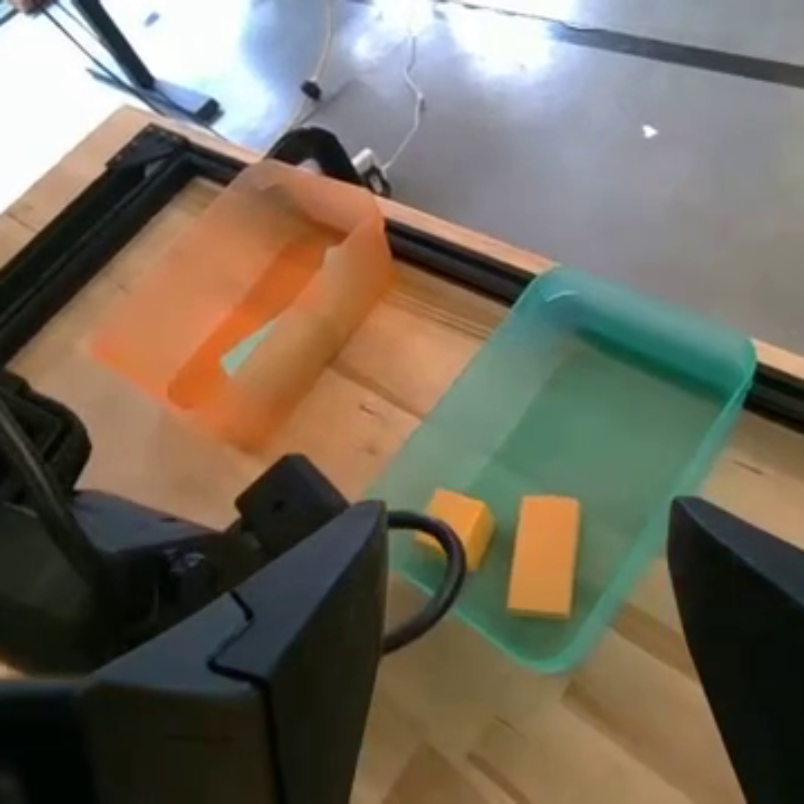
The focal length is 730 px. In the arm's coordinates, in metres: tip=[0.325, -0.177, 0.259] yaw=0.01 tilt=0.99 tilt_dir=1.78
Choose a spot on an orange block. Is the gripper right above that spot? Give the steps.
Orange block: at (546, 548)
Where the gripper would land: (666, 770)
Gap right in the picture ≈ -0.045 m
Gap up in the picture ≈ 0.103 m
Picture right, in the arm's axes = (cos(yaw), sin(yaw)) = (cos(0.01), sin(0.01)) = (1.000, 0.010)
Picture up, in the arm's axes = (-sin(yaw), cos(yaw)) = (-0.010, 1.000)
Move = gap right · picture right + gap up · picture up = -0.045 · (1.000, 0.010) + 0.103 · (-0.010, 1.000) = (-0.046, 0.103) m
New position = tip + move = (0.325, -0.177) + (-0.046, 0.103) = (0.279, -0.074) m
Distance to move = √((-0.046)² + 0.103²) = 0.113 m
Lined up (within 0.02 m)? 0.113 ≥ 0.02, so no
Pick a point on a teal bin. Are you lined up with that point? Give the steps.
Teal bin: at (590, 405)
Where the gripper would land: (666, 770)
Gap right in the picture ≈ -0.015 m
Gap up in the picture ≈ 0.193 m
Picture right, in the arm's axes = (cos(yaw), sin(yaw)) = (cos(0.01), sin(0.01)) = (1.000, 0.010)
Picture up, in the arm's axes = (-sin(yaw), cos(yaw)) = (-0.010, 1.000)
Move = gap right · picture right + gap up · picture up = -0.015 · (1.000, 0.010) + 0.193 · (-0.010, 1.000) = (-0.017, 0.193) m
New position = tip + move = (0.325, -0.177) + (-0.017, 0.193) = (0.308, 0.016) m
Distance to move = √((-0.017)² + 0.193²) = 0.194 m
Lined up (within 0.02 m)? 0.194 ≥ 0.02, so no
